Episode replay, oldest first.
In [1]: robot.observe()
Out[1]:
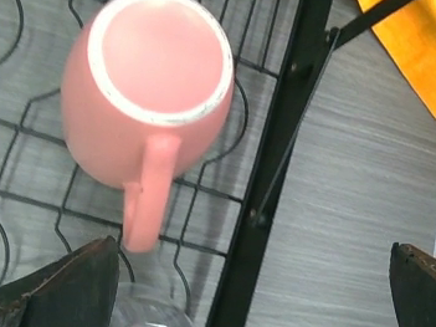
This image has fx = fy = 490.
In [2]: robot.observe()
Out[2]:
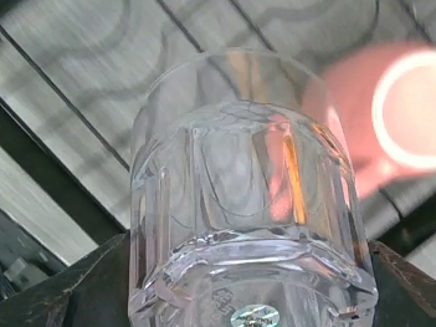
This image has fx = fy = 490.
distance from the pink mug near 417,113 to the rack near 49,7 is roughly 24.6 cm
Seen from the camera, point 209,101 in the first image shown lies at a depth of 20.1 cm.
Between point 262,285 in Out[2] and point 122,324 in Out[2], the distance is 3.7 cm.
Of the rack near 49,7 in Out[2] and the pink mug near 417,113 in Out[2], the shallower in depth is the pink mug.
